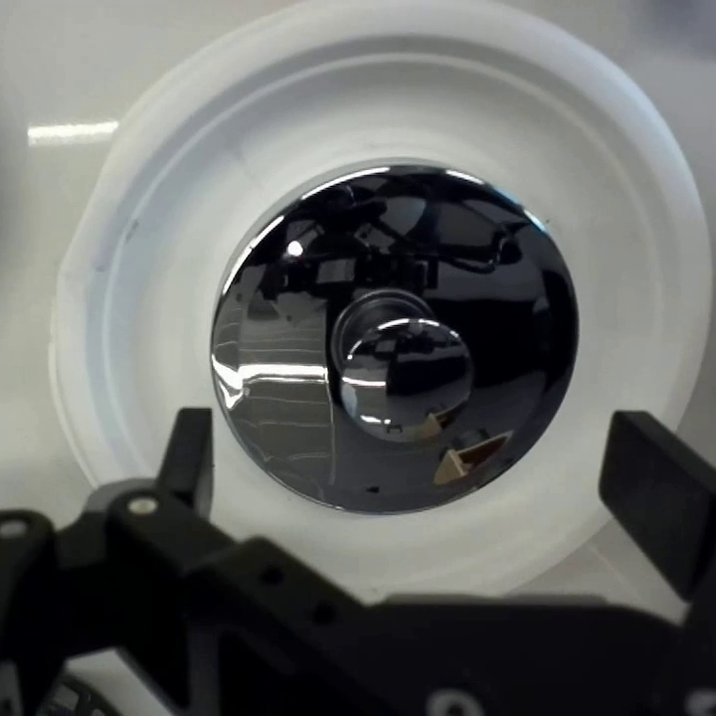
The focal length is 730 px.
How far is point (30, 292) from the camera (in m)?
0.256
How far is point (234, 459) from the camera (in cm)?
27.7
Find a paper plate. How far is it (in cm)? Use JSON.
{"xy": [367, 83], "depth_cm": 22.7}
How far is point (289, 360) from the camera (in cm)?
25.6
